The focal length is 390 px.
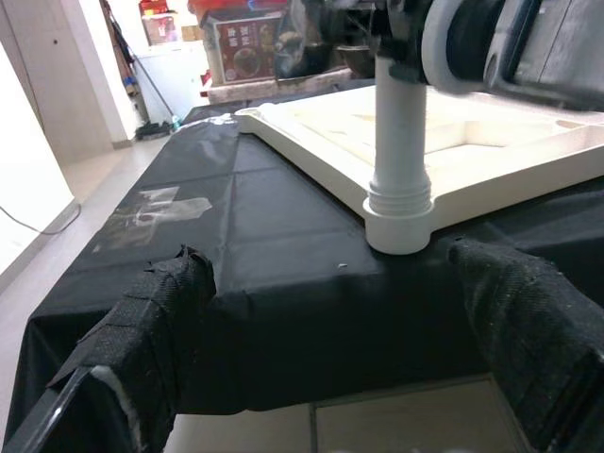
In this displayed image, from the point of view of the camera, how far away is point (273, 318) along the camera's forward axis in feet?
0.95

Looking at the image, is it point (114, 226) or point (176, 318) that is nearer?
point (176, 318)

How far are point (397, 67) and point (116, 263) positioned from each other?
290 mm

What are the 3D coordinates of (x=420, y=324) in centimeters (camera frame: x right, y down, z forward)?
(8.9, 7.4, 29.0)

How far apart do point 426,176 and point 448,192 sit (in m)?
0.03

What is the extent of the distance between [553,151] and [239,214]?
1.092 feet

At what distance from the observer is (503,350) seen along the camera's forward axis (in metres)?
0.08

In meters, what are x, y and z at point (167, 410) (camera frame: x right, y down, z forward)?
(-0.027, 0.036, 0.076)

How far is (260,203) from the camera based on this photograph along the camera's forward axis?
1.443 feet

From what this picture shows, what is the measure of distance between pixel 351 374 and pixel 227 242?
0.16 m

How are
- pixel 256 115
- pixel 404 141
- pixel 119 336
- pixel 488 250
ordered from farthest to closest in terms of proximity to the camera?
1. pixel 256 115
2. pixel 404 141
3. pixel 488 250
4. pixel 119 336

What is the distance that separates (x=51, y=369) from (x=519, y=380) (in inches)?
12.82

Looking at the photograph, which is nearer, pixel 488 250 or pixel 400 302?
pixel 488 250

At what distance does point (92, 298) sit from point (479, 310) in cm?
30.4

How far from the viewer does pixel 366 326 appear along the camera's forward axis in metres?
0.29

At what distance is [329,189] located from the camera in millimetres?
437

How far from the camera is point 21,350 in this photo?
0.29 m

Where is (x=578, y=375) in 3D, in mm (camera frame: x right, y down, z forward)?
(44, 24, 61)

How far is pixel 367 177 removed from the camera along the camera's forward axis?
0.38 metres

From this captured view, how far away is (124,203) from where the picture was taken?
1.600ft

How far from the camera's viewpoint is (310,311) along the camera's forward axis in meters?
0.29

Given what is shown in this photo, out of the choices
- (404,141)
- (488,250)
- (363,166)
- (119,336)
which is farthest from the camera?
(363,166)

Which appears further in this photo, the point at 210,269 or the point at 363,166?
the point at 363,166
